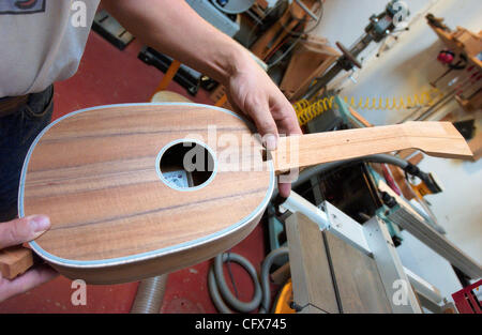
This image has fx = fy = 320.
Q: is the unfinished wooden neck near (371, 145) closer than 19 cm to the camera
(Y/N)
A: N.
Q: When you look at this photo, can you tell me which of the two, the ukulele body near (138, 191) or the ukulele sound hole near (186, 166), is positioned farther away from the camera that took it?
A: The ukulele sound hole.
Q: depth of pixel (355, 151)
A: 38.6 cm.
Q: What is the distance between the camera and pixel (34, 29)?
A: 24.3 cm.
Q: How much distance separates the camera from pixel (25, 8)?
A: 23.5 cm.
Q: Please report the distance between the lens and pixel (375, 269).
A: 51.9 cm.
